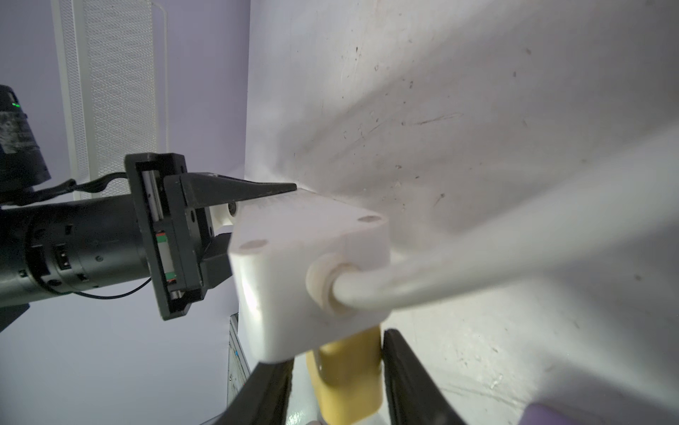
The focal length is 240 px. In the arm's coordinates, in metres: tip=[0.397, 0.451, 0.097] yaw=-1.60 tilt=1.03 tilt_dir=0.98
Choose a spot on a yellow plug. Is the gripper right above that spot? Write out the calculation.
Yellow plug: at (345, 375)
Going straight down, the gripper lands at: (337, 345)
Offset right in the image ≈ 0.011 m
Offset up in the image ≈ -0.005 m
Image right, in the arm's axes = (cos(yaw), sin(yaw)) = (cos(-1.60), sin(-1.60)) = (-0.029, -1.000)
Image up, in the arm's axes = (-sin(yaw), cos(yaw)) = (1.000, -0.029)
Move = offset right × image right + offset up × image up = 0.011 × (-0.029, -1.000) + (-0.005) × (1.000, -0.029) = (-0.005, -0.011) m
Goal = tip + move = (0.397, 0.451) + (-0.005, -0.011) = (0.392, 0.440) m
Distance to move = √((-0.005)² + (-0.011)²) = 0.012 m
Lined up (within 0.02 m)? 0.012 < 0.02, so yes
